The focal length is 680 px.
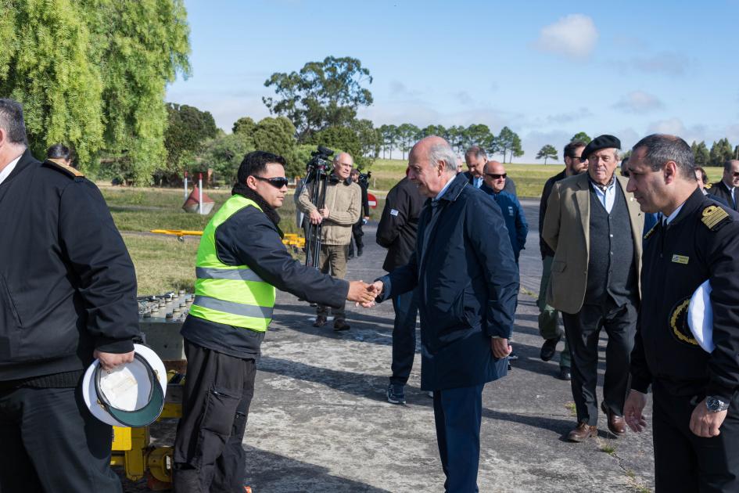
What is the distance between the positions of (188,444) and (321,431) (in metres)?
1.80

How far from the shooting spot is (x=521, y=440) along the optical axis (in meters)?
5.31

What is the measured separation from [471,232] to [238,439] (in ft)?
5.94

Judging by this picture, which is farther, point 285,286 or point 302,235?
point 302,235

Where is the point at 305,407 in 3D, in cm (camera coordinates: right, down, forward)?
(-56, 140, 591)

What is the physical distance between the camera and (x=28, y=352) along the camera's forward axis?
2.79 meters

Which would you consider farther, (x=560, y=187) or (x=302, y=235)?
(x=302, y=235)

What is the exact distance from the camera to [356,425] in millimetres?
5508

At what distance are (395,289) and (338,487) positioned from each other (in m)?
1.33

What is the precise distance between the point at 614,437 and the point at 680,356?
2779mm

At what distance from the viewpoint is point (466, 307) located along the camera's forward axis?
150 inches

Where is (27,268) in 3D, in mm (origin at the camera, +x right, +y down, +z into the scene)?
(-1427, 93, 2838)

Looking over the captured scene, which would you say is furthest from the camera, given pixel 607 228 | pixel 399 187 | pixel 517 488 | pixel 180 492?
pixel 399 187

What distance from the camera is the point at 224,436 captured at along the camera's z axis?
3732 mm

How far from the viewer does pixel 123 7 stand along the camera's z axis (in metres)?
23.7

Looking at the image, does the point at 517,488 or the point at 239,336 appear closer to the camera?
the point at 239,336

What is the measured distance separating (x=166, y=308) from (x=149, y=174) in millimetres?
23654

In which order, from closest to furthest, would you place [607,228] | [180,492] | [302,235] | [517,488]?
[180,492], [517,488], [607,228], [302,235]

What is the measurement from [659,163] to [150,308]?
368 centimetres

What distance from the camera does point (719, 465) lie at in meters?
2.74

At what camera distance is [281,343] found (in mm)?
8055

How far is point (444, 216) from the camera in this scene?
3.98m

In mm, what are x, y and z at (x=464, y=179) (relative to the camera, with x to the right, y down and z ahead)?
(559, -395, 4012)
